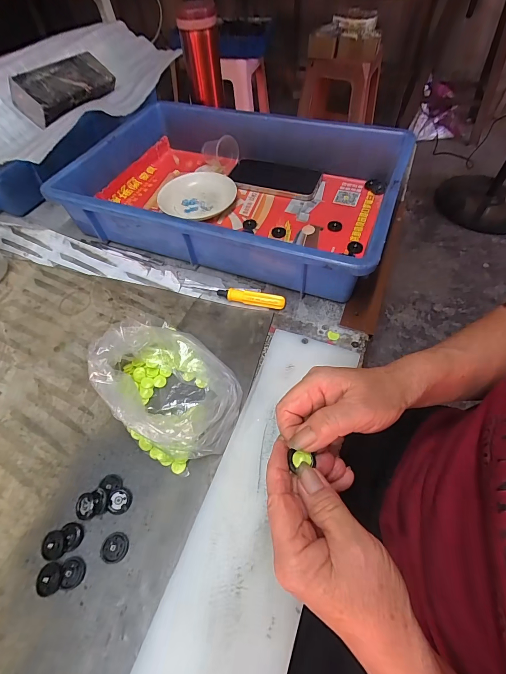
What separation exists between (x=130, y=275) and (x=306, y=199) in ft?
0.92

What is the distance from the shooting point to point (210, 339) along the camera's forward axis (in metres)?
0.36

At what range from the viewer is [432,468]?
0.30m

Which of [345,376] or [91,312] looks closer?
[345,376]

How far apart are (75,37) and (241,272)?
1.761 feet

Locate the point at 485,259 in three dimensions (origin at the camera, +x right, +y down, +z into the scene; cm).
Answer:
(87.1, -29.2, 120.3)

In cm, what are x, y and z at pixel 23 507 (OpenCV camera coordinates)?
(-19.5, 14.5, 27.3)

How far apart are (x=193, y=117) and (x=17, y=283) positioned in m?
0.38

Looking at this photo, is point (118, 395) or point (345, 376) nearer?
point (345, 376)

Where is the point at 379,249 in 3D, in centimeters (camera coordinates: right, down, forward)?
(12.3, -8.5, 31.4)

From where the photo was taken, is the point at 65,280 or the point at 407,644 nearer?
the point at 407,644

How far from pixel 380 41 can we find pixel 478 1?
48.6cm

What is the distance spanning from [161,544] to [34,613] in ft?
0.31

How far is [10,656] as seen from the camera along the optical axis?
8.66 inches

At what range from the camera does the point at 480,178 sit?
137.3 centimetres

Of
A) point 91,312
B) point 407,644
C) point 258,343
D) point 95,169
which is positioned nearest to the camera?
point 407,644

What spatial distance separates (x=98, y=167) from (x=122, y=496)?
1.438ft

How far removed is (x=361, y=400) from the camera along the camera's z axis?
8.69 inches

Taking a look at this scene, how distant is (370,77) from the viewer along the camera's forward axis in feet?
4.14

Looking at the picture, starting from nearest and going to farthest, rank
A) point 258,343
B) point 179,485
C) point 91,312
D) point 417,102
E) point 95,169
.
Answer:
point 179,485 → point 258,343 → point 91,312 → point 95,169 → point 417,102

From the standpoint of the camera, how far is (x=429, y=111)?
1.48 m

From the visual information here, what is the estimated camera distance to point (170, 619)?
0.735ft

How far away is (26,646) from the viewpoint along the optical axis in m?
0.22
